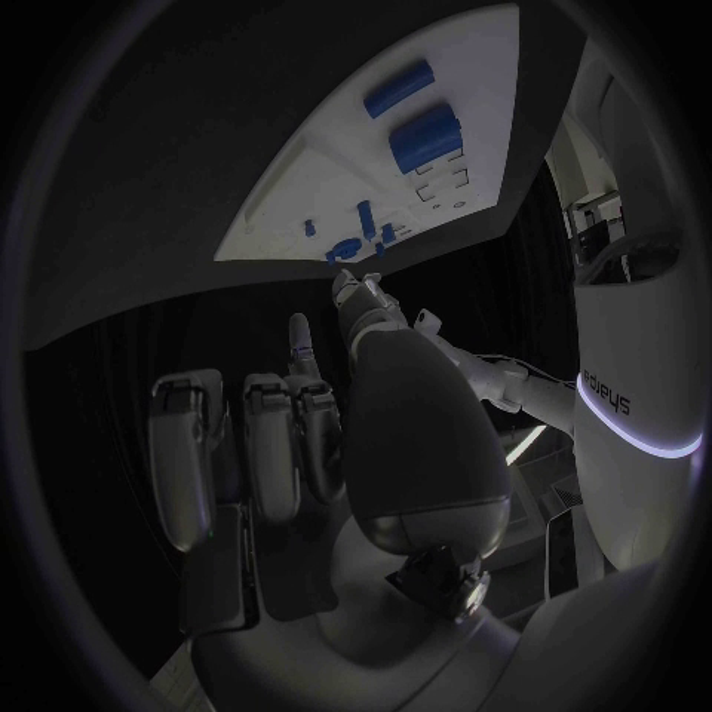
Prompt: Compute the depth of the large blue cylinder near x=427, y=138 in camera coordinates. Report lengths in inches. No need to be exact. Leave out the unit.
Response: 4

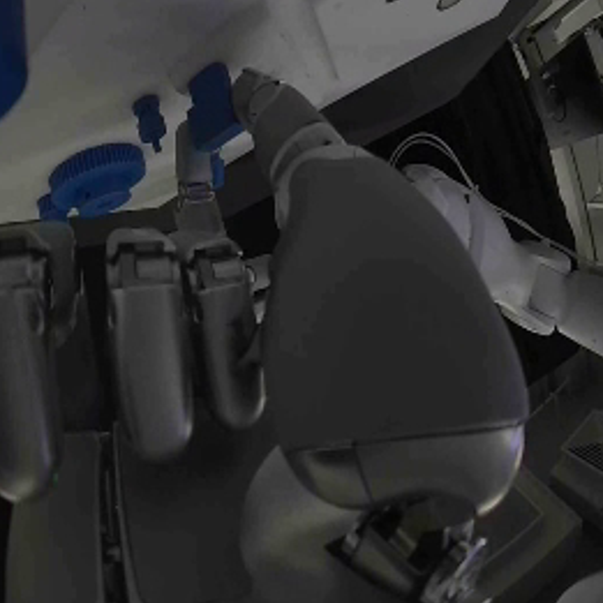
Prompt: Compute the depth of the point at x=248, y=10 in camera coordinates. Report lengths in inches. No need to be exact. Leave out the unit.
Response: 4

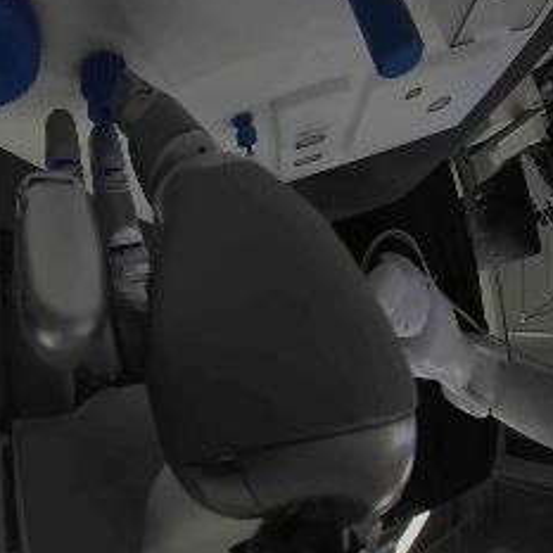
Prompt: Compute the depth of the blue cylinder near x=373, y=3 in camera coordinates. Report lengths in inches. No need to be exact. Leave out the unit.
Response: 3

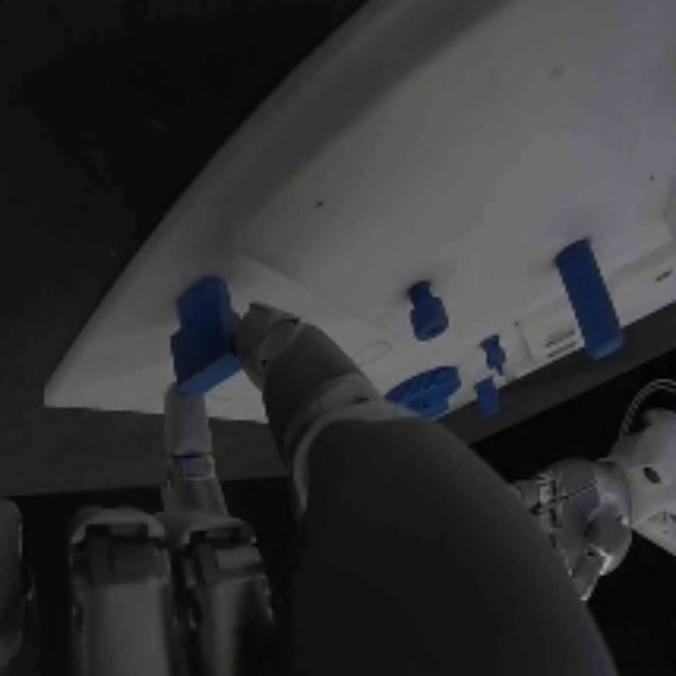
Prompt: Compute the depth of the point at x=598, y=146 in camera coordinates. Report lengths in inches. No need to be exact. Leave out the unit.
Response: 5

